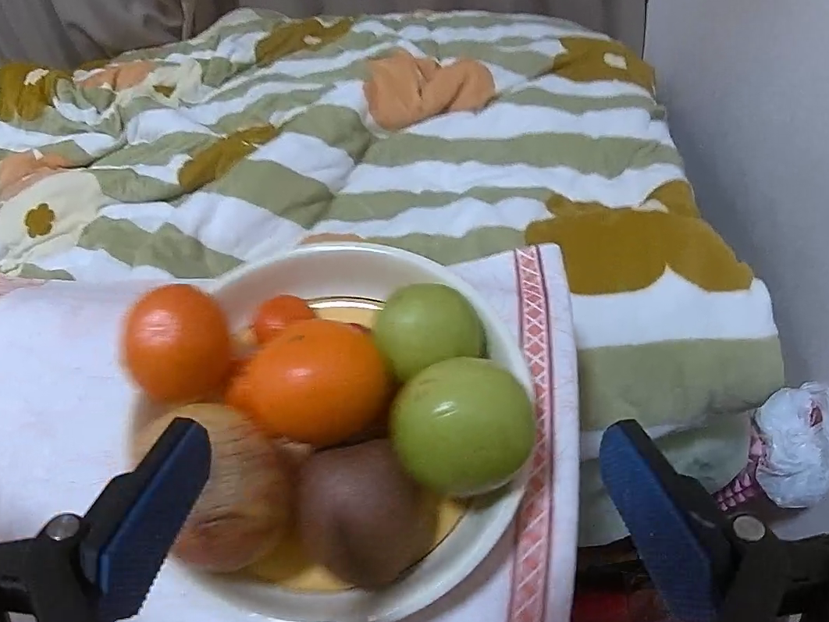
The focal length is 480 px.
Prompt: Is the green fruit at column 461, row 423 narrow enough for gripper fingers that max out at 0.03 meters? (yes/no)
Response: No.

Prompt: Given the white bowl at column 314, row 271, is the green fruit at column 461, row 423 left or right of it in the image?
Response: Right.

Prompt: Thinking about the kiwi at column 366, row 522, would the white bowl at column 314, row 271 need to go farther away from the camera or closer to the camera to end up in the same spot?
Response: Closer.

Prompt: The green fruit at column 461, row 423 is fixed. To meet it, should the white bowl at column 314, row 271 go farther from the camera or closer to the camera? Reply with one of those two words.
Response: Closer.

